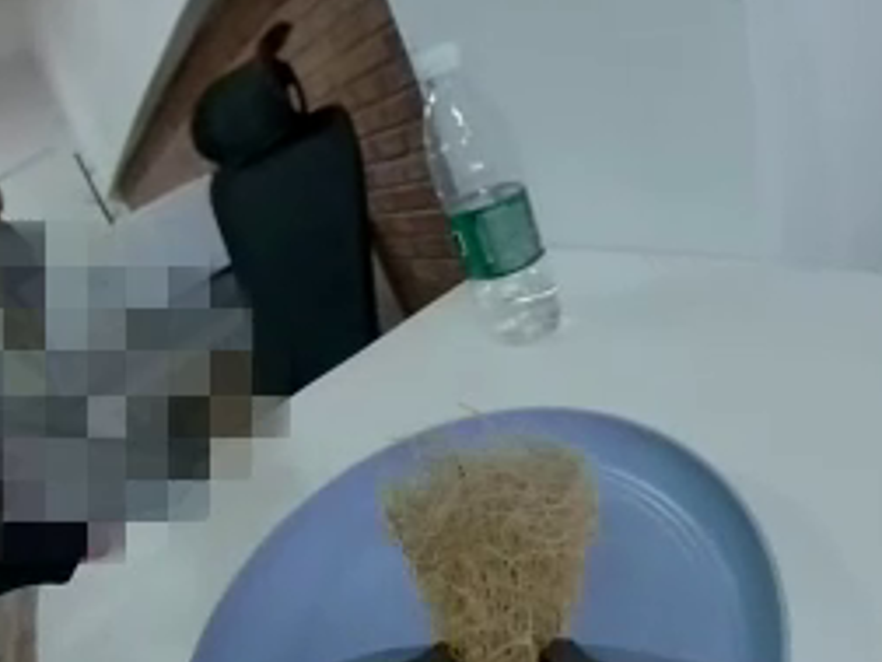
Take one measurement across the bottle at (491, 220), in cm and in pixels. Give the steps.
Physical size: about 22.6 cm
Edges: (430, 47), (533, 338)
Apparent size = sqrt((533 - 430)^2 + (338 - 47)^2) = 309 px
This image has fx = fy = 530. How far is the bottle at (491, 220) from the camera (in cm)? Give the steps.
Depth = focal length * physical size / apparent size = 530 * 22.6 / 309 = 38.8 cm
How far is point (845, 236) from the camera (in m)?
0.506
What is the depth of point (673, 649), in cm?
18.2
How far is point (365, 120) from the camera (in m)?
1.071
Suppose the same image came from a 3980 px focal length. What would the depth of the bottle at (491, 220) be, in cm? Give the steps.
Depth = focal length * physical size / apparent size = 3980 * 22.6 / 309 = 291.1 cm
